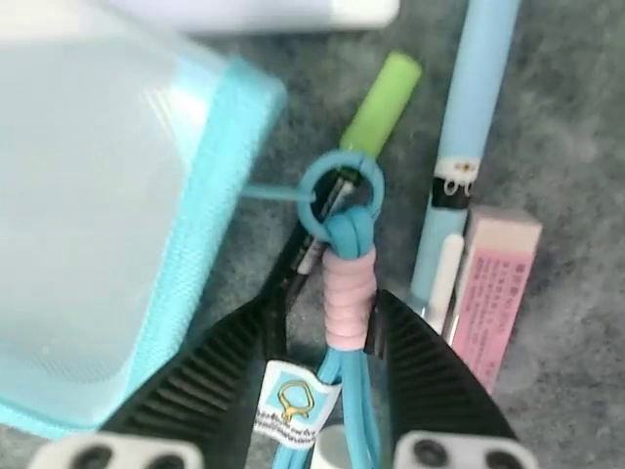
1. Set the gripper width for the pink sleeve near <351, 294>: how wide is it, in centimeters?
roughly 1.4 centimeters
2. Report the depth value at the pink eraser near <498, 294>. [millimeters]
It's roughly 124 millimeters from the lens.
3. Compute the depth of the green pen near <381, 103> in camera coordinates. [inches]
I'd say 4.5 inches.
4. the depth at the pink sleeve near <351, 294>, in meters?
The depth is 0.121 meters.
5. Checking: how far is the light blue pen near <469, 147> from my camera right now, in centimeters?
That's 11.4 centimeters.
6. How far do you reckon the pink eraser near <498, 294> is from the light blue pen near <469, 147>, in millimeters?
Straight line: 42 millimeters.
